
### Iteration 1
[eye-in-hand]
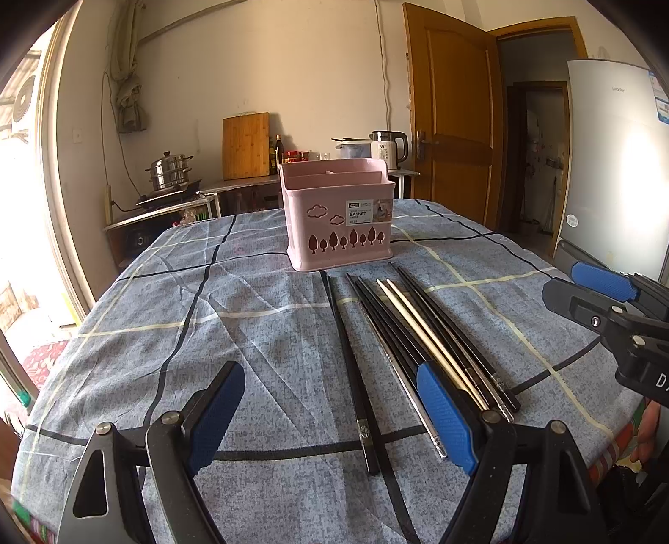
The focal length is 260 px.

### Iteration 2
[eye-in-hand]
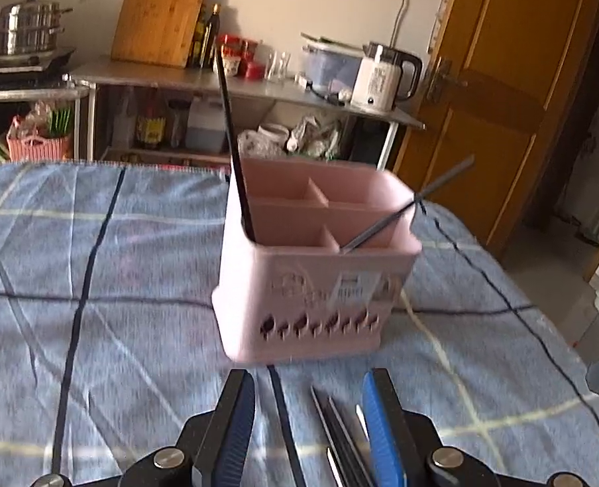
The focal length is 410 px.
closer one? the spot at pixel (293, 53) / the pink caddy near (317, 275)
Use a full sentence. Between the spot at pixel (293, 53) and the pink caddy near (317, 275), the one more in the foreground is the pink caddy near (317, 275).
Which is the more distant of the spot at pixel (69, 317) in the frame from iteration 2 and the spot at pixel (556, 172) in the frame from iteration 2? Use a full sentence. Ranking the spot at pixel (69, 317) in the frame from iteration 2 and the spot at pixel (556, 172) in the frame from iteration 2 by depth, the farther comes out as the spot at pixel (556, 172) in the frame from iteration 2.
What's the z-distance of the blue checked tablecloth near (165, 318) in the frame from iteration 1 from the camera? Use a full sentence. From where the picture was taken, the blue checked tablecloth near (165, 318) in the frame from iteration 1 is about 25.6cm away.
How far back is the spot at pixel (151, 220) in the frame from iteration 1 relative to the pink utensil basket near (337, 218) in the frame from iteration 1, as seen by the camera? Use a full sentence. The spot at pixel (151, 220) in the frame from iteration 1 is farther from the camera than the pink utensil basket near (337, 218) in the frame from iteration 1 by 91.5cm.
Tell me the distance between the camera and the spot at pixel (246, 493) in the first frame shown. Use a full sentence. Along the camera's viewing axis, the spot at pixel (246, 493) in the first frame shown is 10.1cm out.
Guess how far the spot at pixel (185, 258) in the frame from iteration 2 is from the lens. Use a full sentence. Along the camera's viewing axis, the spot at pixel (185, 258) in the frame from iteration 2 is 41.3cm out.
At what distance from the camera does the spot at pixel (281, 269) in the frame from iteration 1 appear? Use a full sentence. Measured from the camera, the spot at pixel (281, 269) in the frame from iteration 1 is 35.4cm away.
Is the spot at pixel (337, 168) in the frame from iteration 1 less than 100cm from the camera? yes
